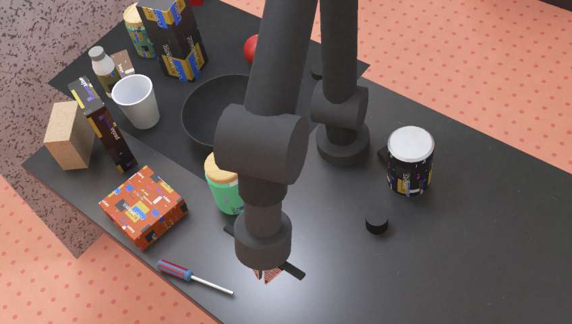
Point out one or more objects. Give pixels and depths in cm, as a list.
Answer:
- can (409, 160): 95.6 cm
- box (69, 136): 110.9 cm
- screwdriver (185, 274): 99.2 cm

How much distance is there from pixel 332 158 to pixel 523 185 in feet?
1.08

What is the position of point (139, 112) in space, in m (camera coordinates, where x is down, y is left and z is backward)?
(-0.095, 0.281, -1.163)

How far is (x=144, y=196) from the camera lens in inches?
41.99

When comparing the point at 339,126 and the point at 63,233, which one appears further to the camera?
the point at 63,233

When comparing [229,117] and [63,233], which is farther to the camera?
[63,233]

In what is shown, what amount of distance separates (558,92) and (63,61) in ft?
5.17

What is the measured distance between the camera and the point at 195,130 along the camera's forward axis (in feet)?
3.80

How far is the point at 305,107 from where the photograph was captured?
1192mm

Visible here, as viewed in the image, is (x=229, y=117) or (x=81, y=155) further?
(x=81, y=155)

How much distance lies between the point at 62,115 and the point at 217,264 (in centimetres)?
42.4

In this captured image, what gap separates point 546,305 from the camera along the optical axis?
90.2cm

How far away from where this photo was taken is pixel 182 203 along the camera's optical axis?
1058 millimetres

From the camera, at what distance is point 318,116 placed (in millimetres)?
1019

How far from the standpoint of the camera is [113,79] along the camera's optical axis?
1.24 m

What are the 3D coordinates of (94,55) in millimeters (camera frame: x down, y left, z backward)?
(-211, 378, -1191)

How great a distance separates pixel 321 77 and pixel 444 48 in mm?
1174

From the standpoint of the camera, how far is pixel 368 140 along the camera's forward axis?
3.563 ft
